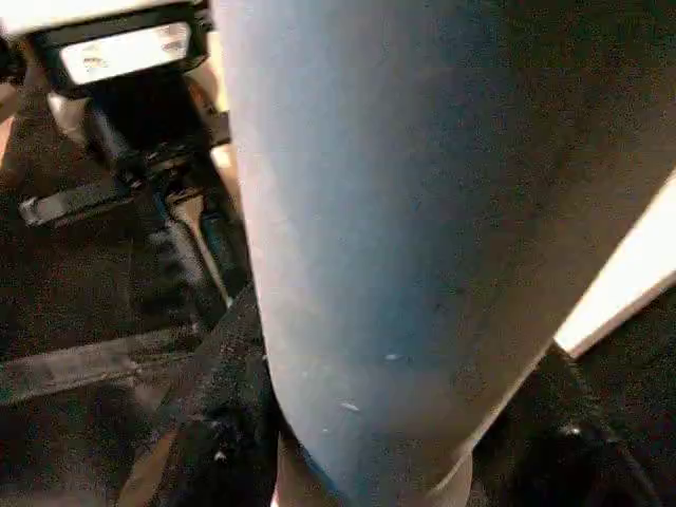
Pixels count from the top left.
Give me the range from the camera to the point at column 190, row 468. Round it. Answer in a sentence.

The point at column 190, row 468 is at a depth of 6 cm.

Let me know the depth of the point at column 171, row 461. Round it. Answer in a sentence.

Looking through the camera, the point at column 171, row 461 is about 6 cm away.

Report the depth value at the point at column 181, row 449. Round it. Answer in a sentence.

The point at column 181, row 449 lies at roughly 6 cm from the camera.

